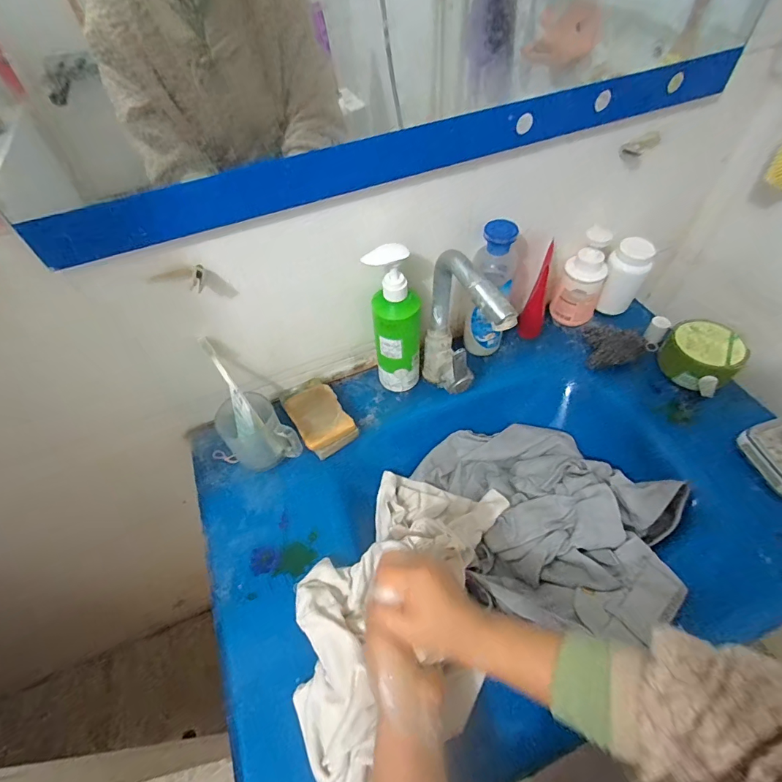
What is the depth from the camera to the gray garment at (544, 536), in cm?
58.8
